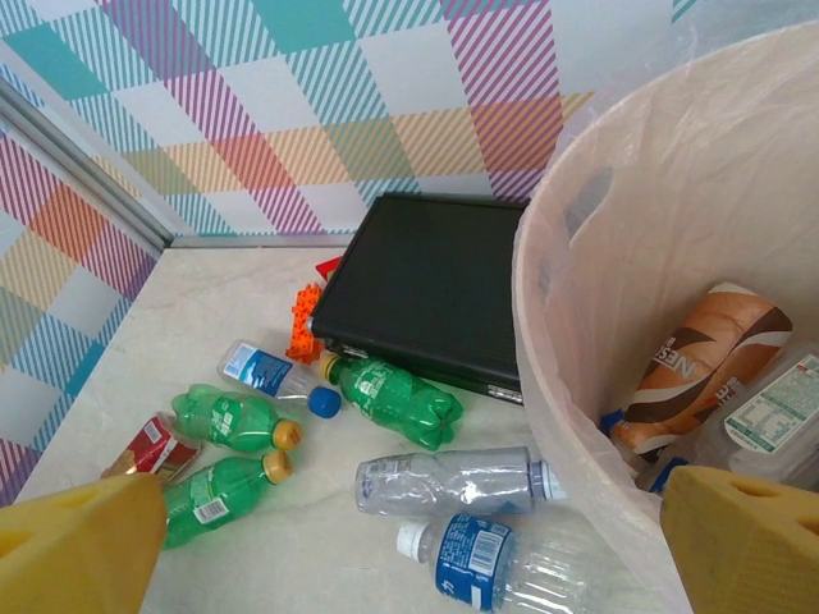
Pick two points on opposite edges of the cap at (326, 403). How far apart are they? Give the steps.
Real size ≈ 3.5 cm
Opposite edges: (309, 394), (338, 409)
Size in the image = √((338 − 309)² + (409 − 394)²) = 33 px
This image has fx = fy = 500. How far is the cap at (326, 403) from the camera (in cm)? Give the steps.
Distance from the camera = focal length × real size ÷ size in the image = 500 × 3.5 ÷ 33 = 53.0 cm
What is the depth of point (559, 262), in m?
0.252
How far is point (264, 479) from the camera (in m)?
0.502
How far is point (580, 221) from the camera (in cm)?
26.3
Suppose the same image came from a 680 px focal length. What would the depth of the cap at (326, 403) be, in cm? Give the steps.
Distance from the camera = focal length × real size ÷ size in the image = 680 × 3.5 ÷ 33 = 72.1 cm
